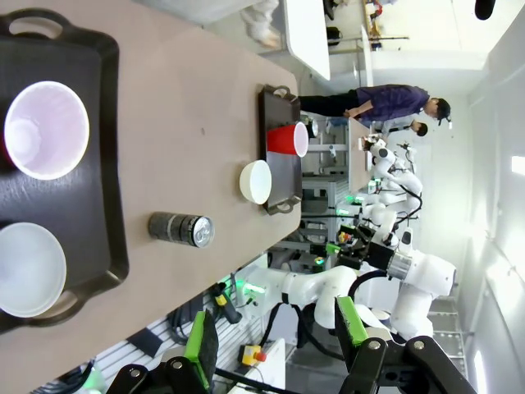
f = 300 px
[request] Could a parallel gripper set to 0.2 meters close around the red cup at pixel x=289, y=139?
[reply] yes
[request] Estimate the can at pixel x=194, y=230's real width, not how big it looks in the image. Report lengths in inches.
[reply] 2.0 inches
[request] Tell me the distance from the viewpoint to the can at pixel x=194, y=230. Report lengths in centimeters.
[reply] 49.9 centimeters
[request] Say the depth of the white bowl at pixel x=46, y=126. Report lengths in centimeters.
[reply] 30.4 centimeters
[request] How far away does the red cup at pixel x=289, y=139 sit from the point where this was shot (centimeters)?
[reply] 94.0 centimeters
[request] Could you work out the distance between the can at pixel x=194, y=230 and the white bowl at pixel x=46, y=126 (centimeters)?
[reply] 29.0 centimeters
